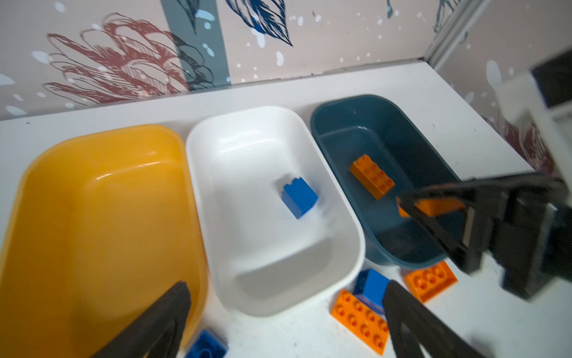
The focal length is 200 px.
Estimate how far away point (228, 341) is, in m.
0.22
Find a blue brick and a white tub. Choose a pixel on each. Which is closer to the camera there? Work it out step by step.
Blue brick: pixel (300, 196), depth ≈ 27.1 cm
White tub: pixel (248, 148), depth ≈ 33.3 cm
Compare the depths: 27.1 < 33.3
Closer to the camera: blue brick
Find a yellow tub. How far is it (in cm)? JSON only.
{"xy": [124, 173], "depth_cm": 28.9}
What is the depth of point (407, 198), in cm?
20.7
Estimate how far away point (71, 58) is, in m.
0.32
